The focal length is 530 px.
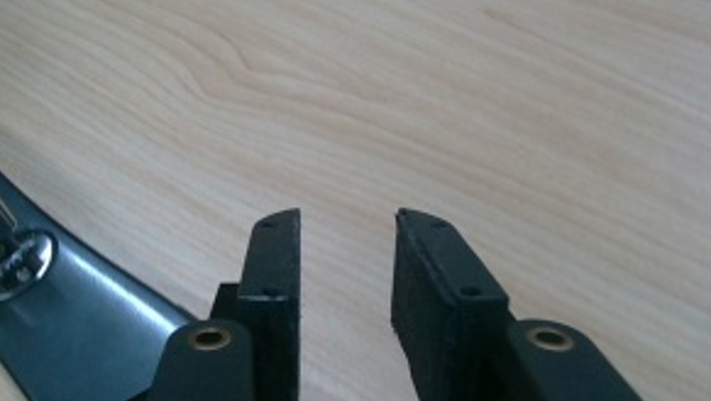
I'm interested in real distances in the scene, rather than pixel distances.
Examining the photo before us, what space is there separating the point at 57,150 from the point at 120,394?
0.120 metres

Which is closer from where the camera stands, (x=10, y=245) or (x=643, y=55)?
(x=10, y=245)

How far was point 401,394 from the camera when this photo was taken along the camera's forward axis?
16.3 cm

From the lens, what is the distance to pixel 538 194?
21.5 centimetres

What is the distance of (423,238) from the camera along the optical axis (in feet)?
0.292

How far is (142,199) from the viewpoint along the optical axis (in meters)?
0.199

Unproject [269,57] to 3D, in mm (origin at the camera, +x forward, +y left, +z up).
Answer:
(254, 41, 68)

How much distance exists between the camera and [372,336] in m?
0.174

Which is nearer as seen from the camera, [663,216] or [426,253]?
[426,253]

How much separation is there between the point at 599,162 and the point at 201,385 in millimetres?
208

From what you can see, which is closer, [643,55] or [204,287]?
[204,287]

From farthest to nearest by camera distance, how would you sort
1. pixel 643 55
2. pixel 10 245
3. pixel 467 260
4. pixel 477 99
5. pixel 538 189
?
pixel 643 55 > pixel 477 99 > pixel 538 189 > pixel 10 245 > pixel 467 260

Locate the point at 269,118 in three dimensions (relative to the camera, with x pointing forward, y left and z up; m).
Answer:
(0.230, 0.038, 0.035)

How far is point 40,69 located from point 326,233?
0.162 metres

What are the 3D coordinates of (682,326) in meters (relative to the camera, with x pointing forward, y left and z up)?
(0.185, -0.108, -0.042)

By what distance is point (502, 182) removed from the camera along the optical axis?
0.218 metres

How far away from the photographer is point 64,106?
226mm

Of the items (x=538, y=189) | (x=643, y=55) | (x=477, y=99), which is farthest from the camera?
(x=643, y=55)

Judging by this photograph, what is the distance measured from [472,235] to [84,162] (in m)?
0.157

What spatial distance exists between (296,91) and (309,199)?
6.1 cm

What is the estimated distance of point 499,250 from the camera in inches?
7.80

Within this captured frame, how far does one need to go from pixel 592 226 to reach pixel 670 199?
1.44 inches

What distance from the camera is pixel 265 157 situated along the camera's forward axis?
8.52 inches
